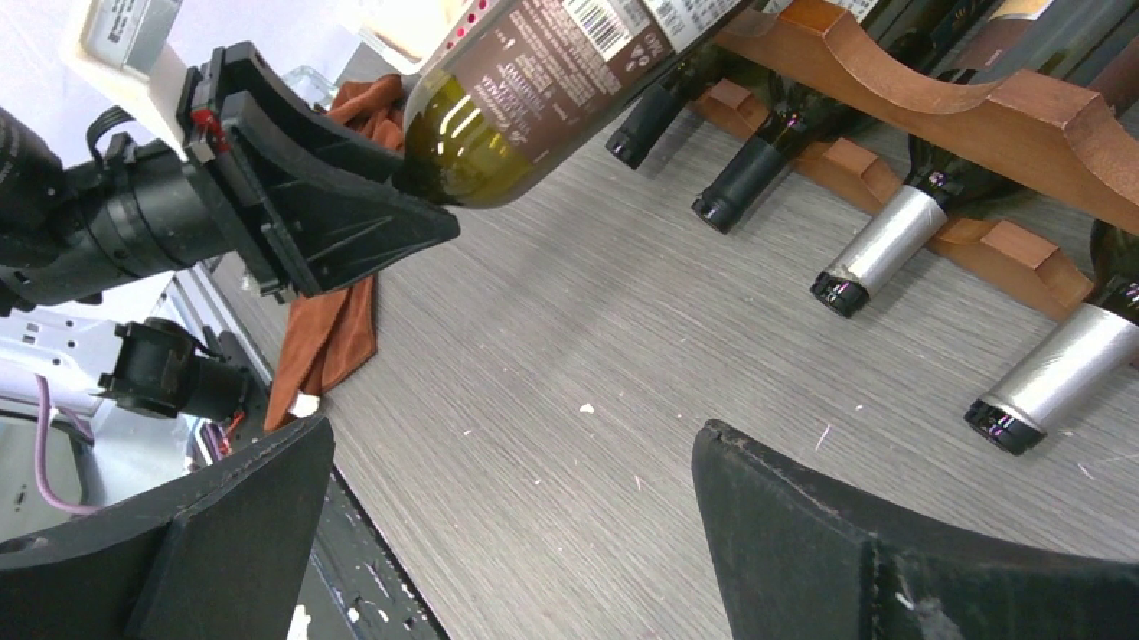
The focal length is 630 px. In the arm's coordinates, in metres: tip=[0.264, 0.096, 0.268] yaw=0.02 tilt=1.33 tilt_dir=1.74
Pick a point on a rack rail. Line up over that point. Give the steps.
Rack rail: at (955, 101)
Spot straight below the gripper: (757, 540)
Gap right in the picture ≈ 0.127 m
Gap up in the picture ≈ 0.136 m
Picture right, in the arm's axes = (cos(yaw), sin(yaw)) = (cos(0.02), sin(0.02)) = (1.000, 0.020)
Picture up, in the arm's axes = (-sin(yaw), cos(yaw)) = (-0.020, 1.000)
Move = gap right × picture right + gap up × picture up = 0.127 × (1.000, 0.020) + 0.136 × (-0.020, 1.000) = (0.124, 0.139) m
Goal = tip + move = (0.264, 0.096) + (0.124, 0.139) = (0.388, 0.235) m
Length of the move = √(0.124² + 0.139²) = 0.186 m
Lined up to begin with (within 0.02 m)? 0.186 ≥ 0.02, so no
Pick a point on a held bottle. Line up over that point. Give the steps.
Held bottle: at (537, 87)
Spot straight below the gripper: (757, 540)
Gap right in the picture ≈ -0.020 m
Gap up in the picture ≈ 0.168 m
Picture right, in the arm's axes = (cos(yaw), sin(yaw)) = (cos(0.02), sin(0.02)) = (1.000, 0.020)
Picture up, in the arm's axes = (-sin(yaw), cos(yaw)) = (-0.020, 1.000)
Move = gap right × picture right + gap up × picture up = -0.020 × (1.000, 0.020) + 0.168 × (-0.020, 1.000) = (-0.023, 0.168) m
Goal = tip + move = (0.264, 0.096) + (-0.023, 0.168) = (0.241, 0.264) m
Length of the move = √((-0.023)² + 0.168²) = 0.170 m
Lined up to begin with (within 0.02 m)? 0.170 ≥ 0.02, so no
